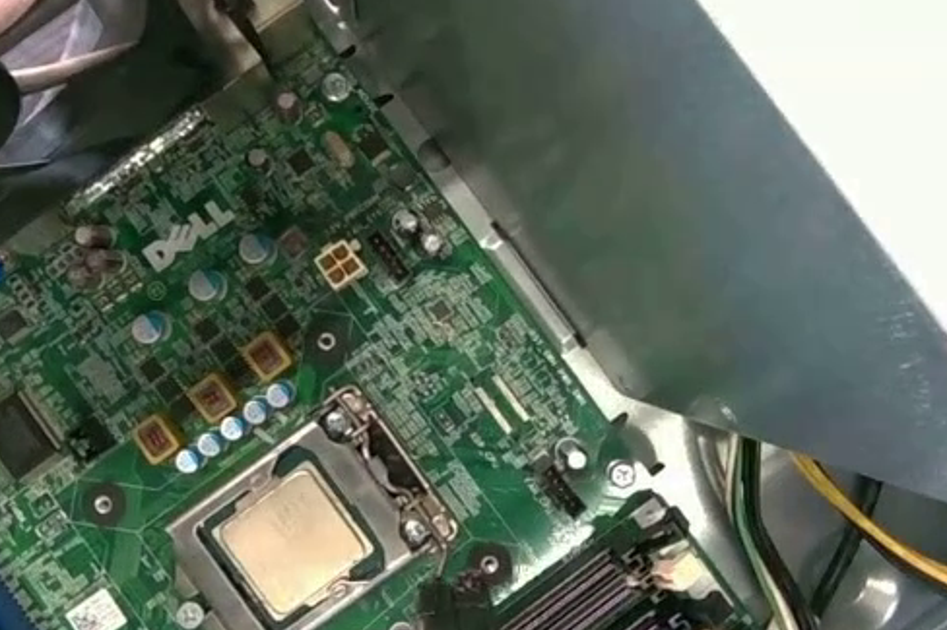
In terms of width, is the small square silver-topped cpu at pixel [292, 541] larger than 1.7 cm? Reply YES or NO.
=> YES
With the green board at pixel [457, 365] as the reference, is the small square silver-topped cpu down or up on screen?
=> down
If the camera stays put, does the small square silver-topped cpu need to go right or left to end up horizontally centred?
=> right
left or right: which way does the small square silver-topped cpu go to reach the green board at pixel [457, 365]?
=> right
